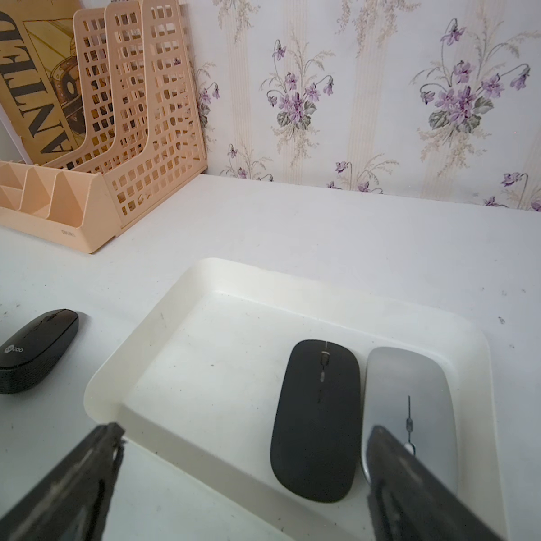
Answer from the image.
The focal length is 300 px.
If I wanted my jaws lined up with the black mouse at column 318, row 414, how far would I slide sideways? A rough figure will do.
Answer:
That's 0.06 meters right.
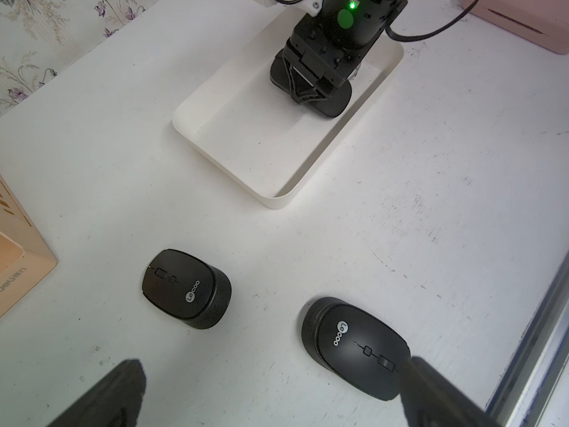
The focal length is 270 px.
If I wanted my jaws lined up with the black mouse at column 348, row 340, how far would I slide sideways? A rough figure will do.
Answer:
That's 0.07 meters right.
